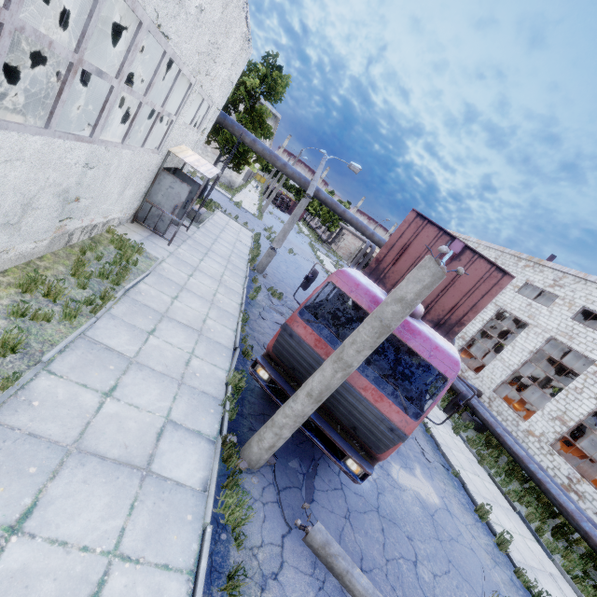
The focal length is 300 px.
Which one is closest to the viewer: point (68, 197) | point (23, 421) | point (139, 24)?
point (23, 421)

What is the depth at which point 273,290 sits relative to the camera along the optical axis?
1377 cm

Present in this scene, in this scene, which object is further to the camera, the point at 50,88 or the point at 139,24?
the point at 50,88

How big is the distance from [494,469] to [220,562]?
1396 centimetres

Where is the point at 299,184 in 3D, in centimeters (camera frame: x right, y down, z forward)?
(8, -615, 1608)

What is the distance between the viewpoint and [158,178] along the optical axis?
1069 centimetres

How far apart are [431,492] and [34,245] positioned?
11.6 m

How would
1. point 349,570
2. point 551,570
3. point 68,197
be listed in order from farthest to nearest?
point 551,570 → point 68,197 → point 349,570

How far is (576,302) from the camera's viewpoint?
1917 centimetres

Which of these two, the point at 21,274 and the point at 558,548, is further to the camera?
the point at 558,548

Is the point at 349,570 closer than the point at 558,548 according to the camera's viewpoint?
Yes

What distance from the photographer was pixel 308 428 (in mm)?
5453

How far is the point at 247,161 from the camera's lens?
20125 millimetres

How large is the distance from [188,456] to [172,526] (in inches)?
39.9

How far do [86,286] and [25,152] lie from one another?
2.84 m

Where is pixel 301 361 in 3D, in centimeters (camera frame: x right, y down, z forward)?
(6, 116, 550)

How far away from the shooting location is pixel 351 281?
5.71 metres

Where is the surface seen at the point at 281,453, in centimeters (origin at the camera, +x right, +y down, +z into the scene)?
(-35, 318, 612)

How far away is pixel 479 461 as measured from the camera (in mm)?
12734

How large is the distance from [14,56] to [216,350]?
15250 mm

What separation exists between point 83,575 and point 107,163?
7437 mm

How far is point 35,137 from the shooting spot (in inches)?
176

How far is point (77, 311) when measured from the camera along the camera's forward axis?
18.4ft
